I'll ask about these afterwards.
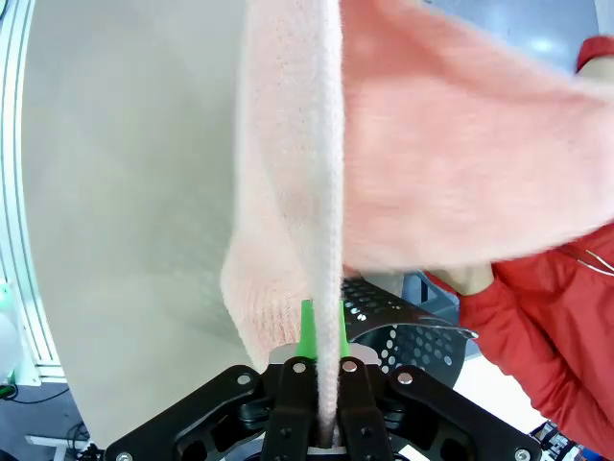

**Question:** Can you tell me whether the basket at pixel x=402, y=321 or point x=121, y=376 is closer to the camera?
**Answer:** the basket at pixel x=402, y=321

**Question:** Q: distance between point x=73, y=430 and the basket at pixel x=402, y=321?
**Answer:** 1967 millimetres

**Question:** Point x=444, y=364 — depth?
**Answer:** 456 millimetres

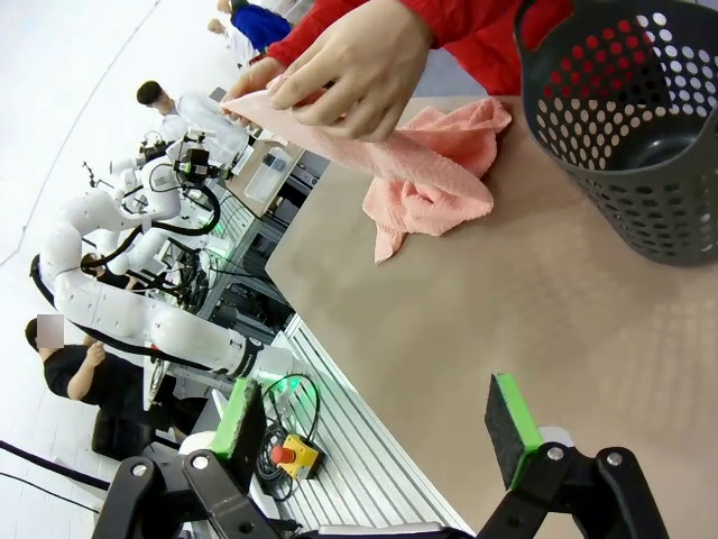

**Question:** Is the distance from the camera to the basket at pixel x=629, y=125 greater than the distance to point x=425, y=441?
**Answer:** no

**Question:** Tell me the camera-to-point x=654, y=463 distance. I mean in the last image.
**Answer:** 286 millimetres

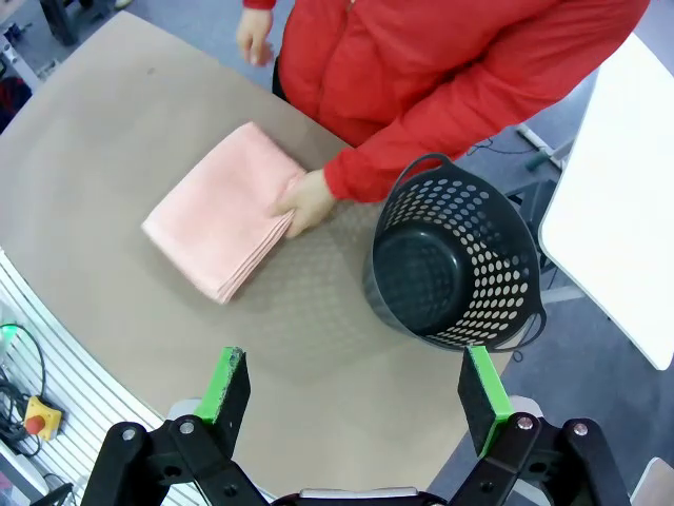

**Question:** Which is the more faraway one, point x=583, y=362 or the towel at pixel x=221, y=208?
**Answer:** point x=583, y=362

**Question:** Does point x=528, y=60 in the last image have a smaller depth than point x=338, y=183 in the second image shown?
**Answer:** yes

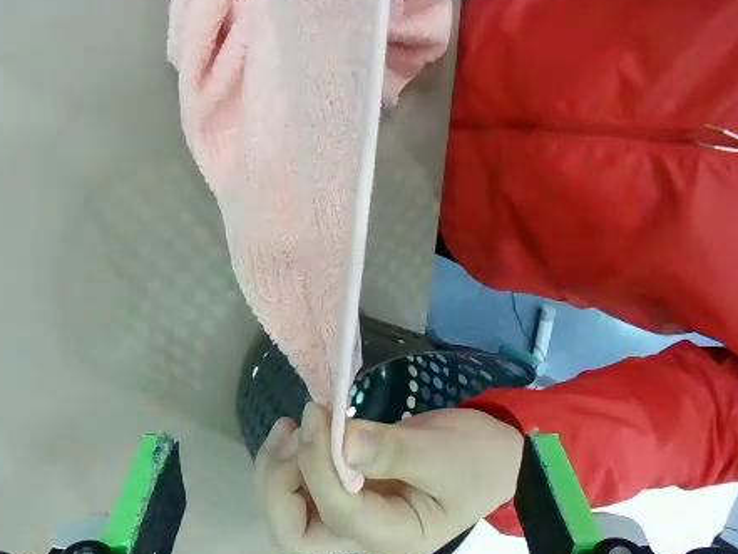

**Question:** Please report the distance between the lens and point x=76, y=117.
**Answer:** 478 millimetres

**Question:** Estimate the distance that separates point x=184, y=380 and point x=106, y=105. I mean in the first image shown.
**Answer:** 435 millimetres

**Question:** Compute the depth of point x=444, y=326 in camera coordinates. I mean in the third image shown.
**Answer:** 638 millimetres

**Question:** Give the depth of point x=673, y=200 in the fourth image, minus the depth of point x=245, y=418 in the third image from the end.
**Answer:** 335 millimetres

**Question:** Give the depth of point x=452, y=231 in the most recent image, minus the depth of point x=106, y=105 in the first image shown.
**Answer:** 361 millimetres

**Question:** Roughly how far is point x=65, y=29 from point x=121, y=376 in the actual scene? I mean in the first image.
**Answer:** 529 millimetres

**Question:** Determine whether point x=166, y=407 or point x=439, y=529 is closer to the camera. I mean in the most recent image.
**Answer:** point x=439, y=529

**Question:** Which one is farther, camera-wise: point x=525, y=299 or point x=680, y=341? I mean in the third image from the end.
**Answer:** point x=525, y=299

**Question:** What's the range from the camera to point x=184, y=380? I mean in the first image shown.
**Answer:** 513 millimetres

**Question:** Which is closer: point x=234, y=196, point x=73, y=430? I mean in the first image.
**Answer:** point x=234, y=196

